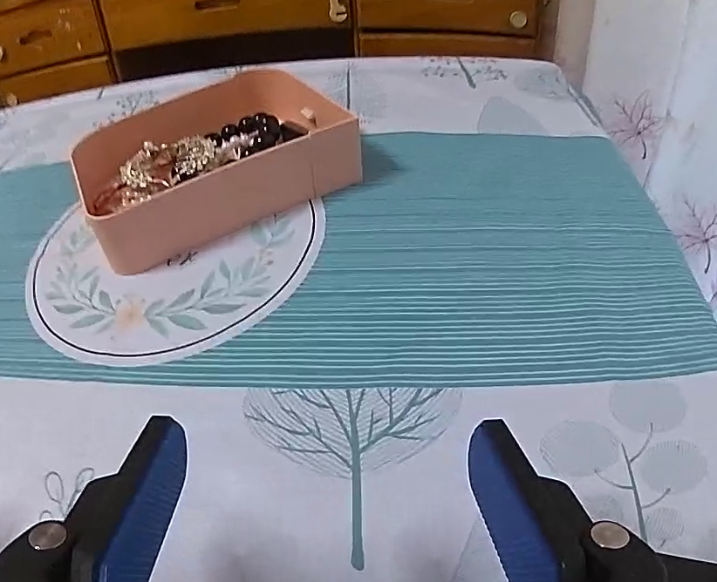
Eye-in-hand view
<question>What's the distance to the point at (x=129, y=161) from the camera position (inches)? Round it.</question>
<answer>15 inches.</answer>
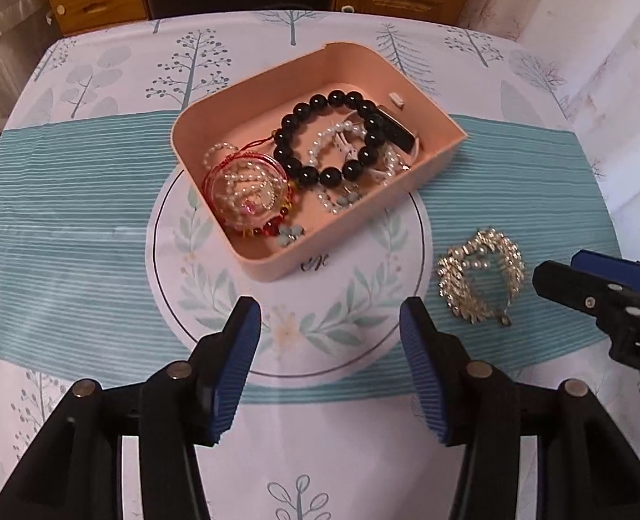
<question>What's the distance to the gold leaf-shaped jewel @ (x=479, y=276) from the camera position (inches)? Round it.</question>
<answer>9 inches.</answer>
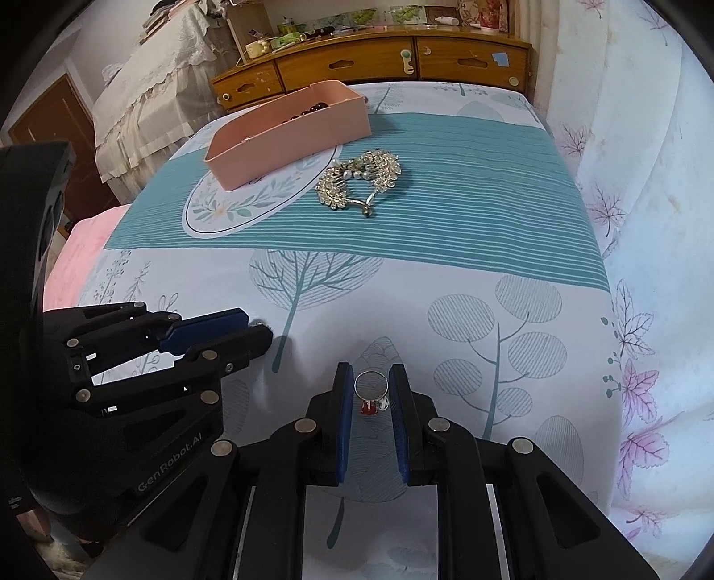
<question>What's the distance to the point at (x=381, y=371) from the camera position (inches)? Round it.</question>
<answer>5 inches.</answer>
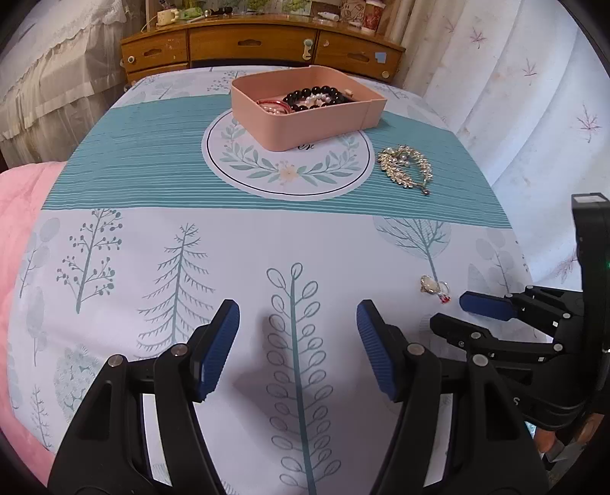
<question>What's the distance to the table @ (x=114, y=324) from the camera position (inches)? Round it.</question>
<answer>5 inches.</answer>
